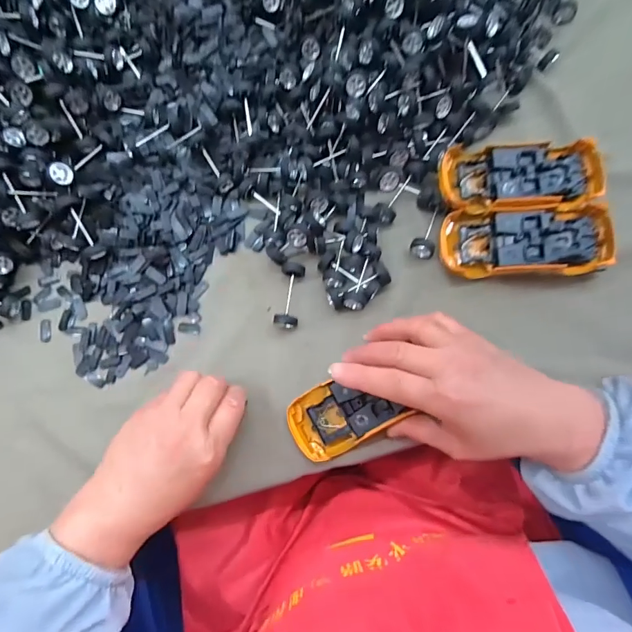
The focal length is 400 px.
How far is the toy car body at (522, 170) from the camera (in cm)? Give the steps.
Edge pixels: (437, 180), (604, 170)
Actual size ≈ 14.0 cm
Size in the image = √((604 − 437)² + (180 − 170)²) = 167 px
Distance from the camera = focal length × actual size ÷ size in the image = 400 × 14.0 ÷ 167 = 33.5 cm
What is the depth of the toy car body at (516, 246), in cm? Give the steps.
Edge pixels: (438, 247), (614, 237)
Actual size ≈ 14.6 cm
Size in the image = √((614 − 438)² + (247 − 237)²) = 176 px
Distance from the camera = focal length × actual size ÷ size in the image = 400 × 14.6 ÷ 176 = 33.2 cm
